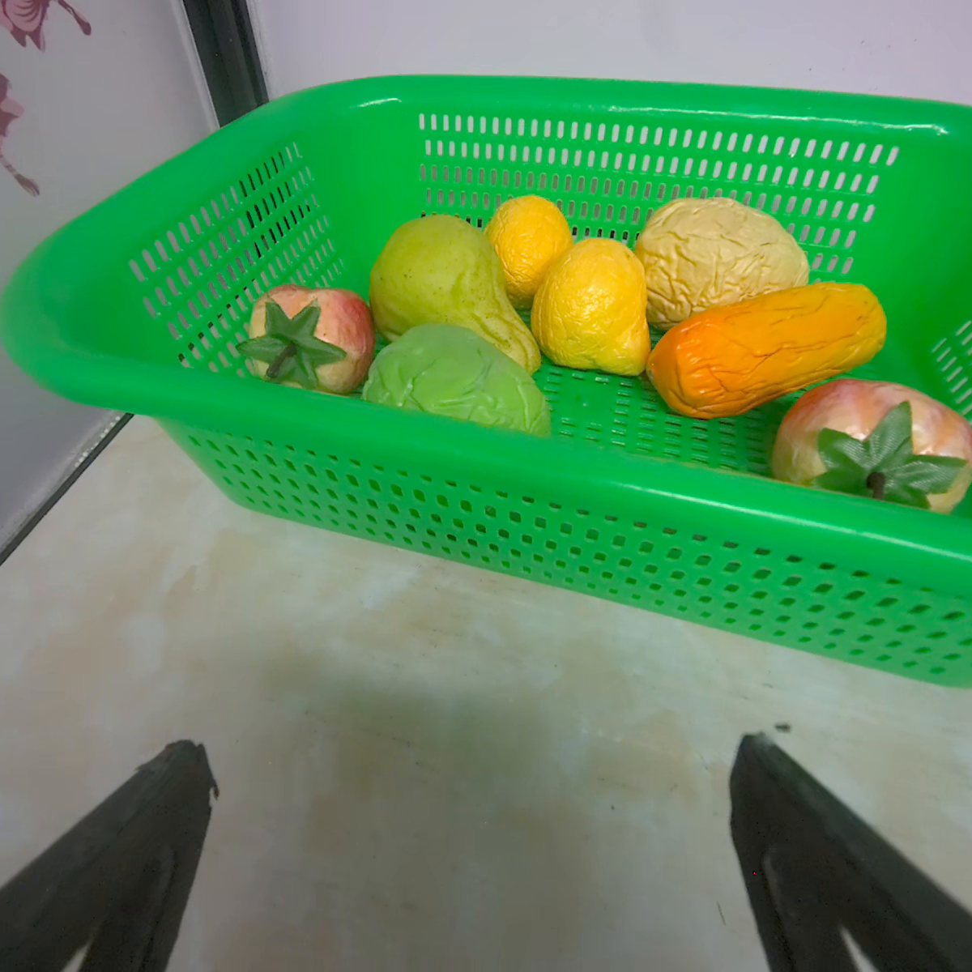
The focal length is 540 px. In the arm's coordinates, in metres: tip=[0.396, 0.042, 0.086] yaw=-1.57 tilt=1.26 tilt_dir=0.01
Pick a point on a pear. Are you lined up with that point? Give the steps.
Pear: pixel (446, 278)
Going straight down, the gripper lands at: (464, 874)
Error right in the image ~ -0.003 m
Error up in the image ~ 0.192 m
Image right, in the arm's axes = (cos(yaw), sin(yaw)) = (cos(-1.57), sin(-1.57)) = (0.001, -1.000)
Image up, in the arm's axes = (-sin(yaw), cos(yaw)) = (1.000, 0.001)
Move = error right * image right + error up * image up = -0.003 * (0.001, -1.000) + 0.192 * (1.000, 0.001) = (0.192, 0.003) m
Target = tip + move = (0.396, 0.042) + (0.192, 0.003) = (0.588, 0.045) m
Length of the move = sqrt(0.192**2 + 0.003**2) = 0.192 m
Lined up (within 0.02 m)? 0.192 >= 0.02, so no
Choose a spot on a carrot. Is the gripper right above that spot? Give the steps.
Carrot: pixel (766, 349)
Going straight down, the gripper lands at: (464, 874)
Error right in the image ~ 0.130 m
Error up in the image ~ 0.159 m
Image right, in the arm's axes = (cos(yaw), sin(yaw)) = (cos(-1.57), sin(-1.57)) = (0.001, -1.000)
Image up, in the arm's axes = (-sin(yaw), cos(yaw)) = (1.000, 0.001)
Move = error right * image right + error up * image up = 0.130 * (0.001, -1.000) + 0.159 * (1.000, 0.001) = (0.159, -0.130) m
Target = tip + move = (0.396, 0.042) + (0.159, -0.130) = (0.555, -0.088) m
Length of the move = sqrt(0.159**2 + (-0.130)**2) = 0.205 m
Lined up (within 0.02 m)? 0.205 >= 0.02, so no
